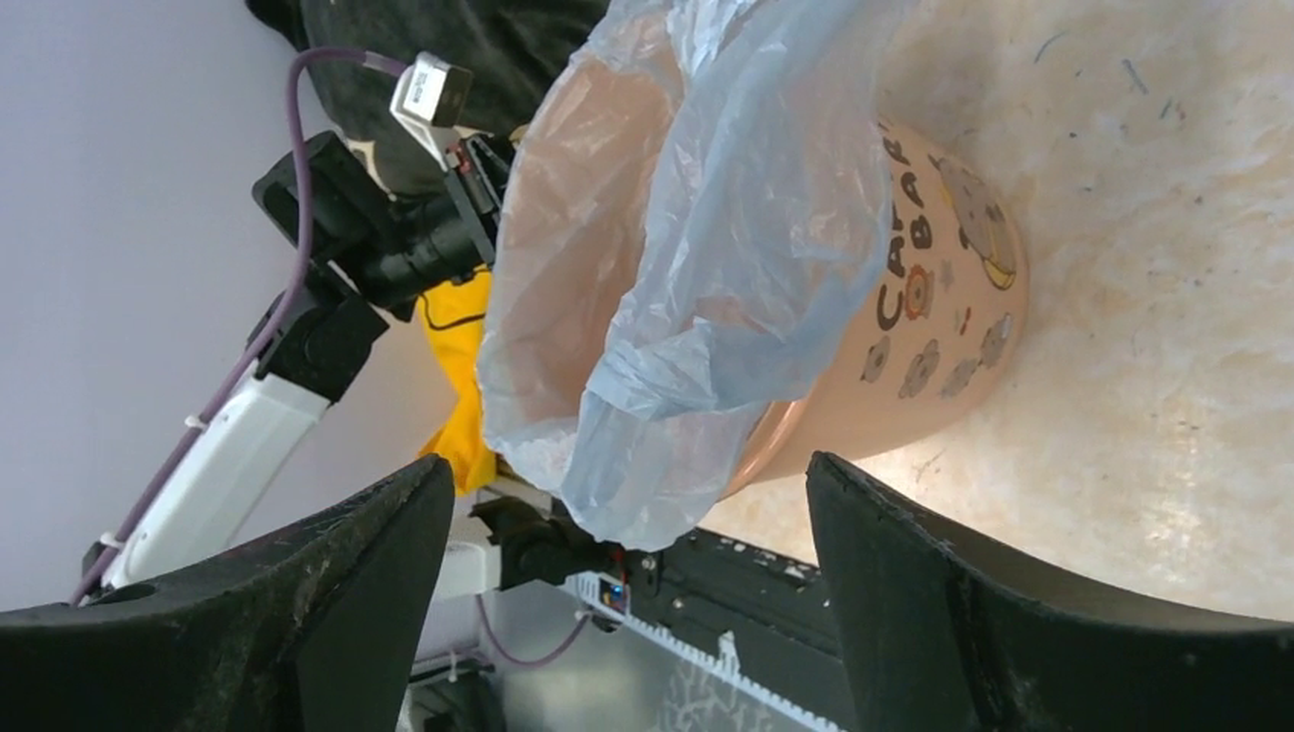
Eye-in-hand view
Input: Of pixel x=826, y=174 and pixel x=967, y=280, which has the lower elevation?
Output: pixel x=967, y=280
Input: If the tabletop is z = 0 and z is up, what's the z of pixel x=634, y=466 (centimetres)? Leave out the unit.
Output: 28.7
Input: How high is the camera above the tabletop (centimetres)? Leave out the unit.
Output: 44.3
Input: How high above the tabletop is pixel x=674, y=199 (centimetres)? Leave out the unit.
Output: 29.3
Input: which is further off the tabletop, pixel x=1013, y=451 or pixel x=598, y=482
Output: pixel x=598, y=482
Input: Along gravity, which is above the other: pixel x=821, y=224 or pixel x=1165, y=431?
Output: pixel x=821, y=224
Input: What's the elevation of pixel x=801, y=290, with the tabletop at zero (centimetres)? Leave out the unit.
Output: 27.0
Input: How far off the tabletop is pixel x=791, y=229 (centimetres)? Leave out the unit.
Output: 27.2
